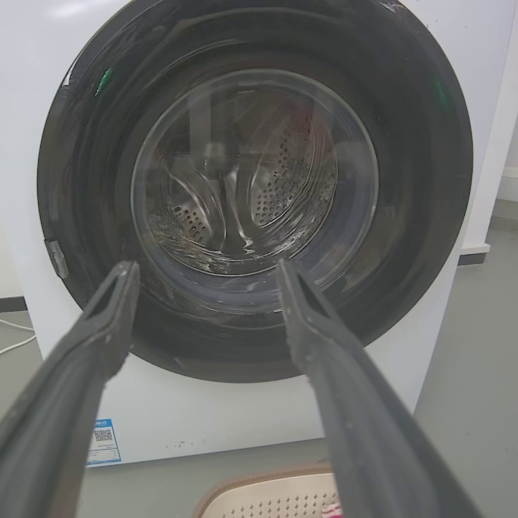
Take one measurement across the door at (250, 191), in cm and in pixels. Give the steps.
True span ≈ 48.3 cm
Edges: (37, 191), (468, 191)
Apparent span = 468 - 37 = 431 px
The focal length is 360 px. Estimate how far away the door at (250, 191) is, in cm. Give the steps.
Depth = focal length * true span / apparent span = 360 * 48.3 / 431 = 40.3 cm
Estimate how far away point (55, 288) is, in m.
0.454
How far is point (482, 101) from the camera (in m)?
0.413
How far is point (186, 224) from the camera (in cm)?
49.3
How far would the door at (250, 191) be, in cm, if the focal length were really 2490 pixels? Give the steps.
Depth = focal length * true span / apparent span = 2490 * 48.3 / 431 = 279.0 cm
